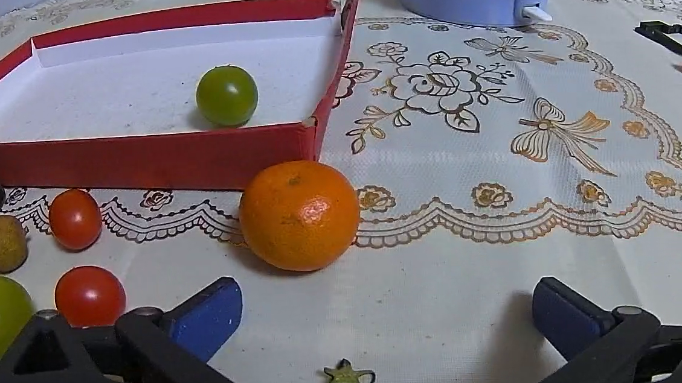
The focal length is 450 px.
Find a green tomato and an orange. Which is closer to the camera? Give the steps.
Green tomato: pixel (226, 96), depth ≈ 22.4 cm
Orange: pixel (299, 215), depth ≈ 15.0 cm
Depths: 15.0 < 22.4
Closer: orange
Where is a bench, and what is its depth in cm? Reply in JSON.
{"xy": [514, 196], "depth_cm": 19.9}
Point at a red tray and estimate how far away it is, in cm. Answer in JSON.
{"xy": [151, 154], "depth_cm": 18.3}
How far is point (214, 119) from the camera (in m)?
0.229
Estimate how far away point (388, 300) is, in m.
0.155
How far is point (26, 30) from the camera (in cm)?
46.1
